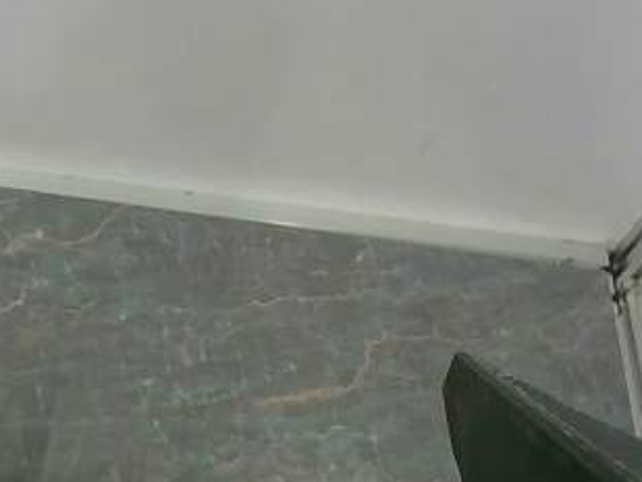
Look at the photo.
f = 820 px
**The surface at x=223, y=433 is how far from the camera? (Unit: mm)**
583 millimetres

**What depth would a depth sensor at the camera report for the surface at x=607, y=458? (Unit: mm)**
99 millimetres

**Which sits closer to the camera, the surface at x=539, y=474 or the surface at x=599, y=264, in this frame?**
The surface at x=539, y=474

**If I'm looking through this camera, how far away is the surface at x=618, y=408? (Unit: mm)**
656 millimetres

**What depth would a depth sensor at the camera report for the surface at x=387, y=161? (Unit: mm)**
684 millimetres

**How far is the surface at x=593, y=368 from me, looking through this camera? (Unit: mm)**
672 millimetres

